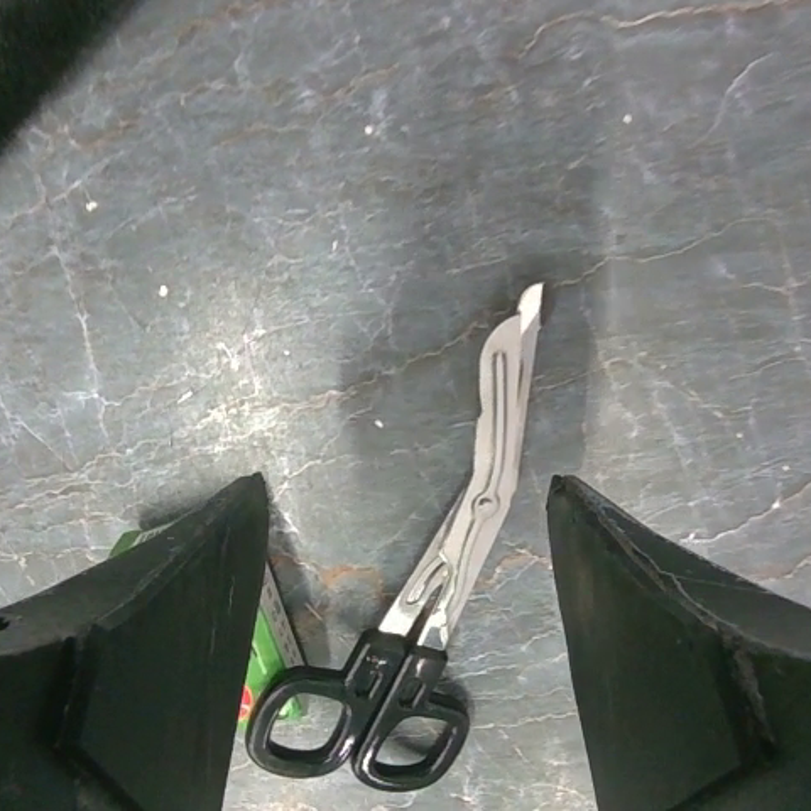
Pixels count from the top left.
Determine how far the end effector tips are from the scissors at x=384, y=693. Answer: 2.9 in
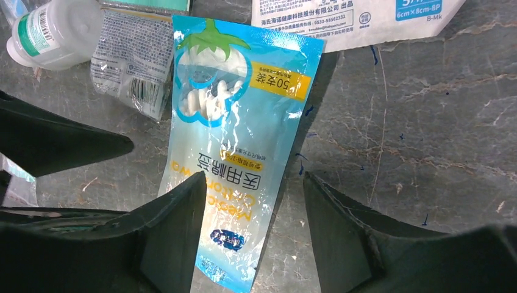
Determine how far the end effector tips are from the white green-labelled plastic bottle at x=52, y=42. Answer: 6.9 in
